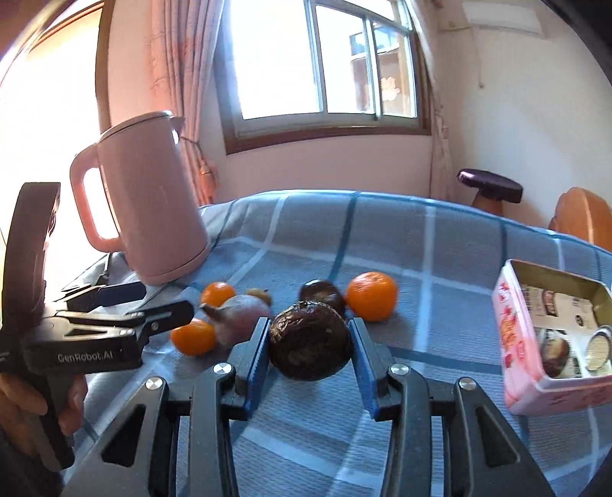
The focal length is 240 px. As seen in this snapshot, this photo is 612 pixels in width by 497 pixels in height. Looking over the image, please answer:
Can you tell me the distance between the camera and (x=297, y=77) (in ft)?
3.38

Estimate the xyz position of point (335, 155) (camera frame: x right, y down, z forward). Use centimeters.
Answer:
(16.0, -64.3, 129.3)

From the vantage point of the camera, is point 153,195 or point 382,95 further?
point 382,95

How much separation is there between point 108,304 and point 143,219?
133 mm

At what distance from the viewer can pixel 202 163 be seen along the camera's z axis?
80.4 cm

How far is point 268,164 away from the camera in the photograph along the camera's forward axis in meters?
1.09

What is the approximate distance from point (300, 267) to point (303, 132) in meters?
1.08

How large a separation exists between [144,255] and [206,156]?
0.80m

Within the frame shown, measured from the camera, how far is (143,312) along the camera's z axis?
0.12 m

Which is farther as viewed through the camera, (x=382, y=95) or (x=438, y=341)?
(x=382, y=95)

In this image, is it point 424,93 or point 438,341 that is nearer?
point 438,341

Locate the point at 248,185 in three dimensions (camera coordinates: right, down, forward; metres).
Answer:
(-0.292, -0.378, 1.076)

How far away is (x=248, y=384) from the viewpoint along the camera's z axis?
0.232 feet

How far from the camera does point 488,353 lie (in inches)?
5.88

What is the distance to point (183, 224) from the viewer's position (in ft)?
0.95

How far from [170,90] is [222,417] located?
1013 mm

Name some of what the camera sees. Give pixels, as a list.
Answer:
- pink open tin [550, 336]

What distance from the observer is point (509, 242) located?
214 mm
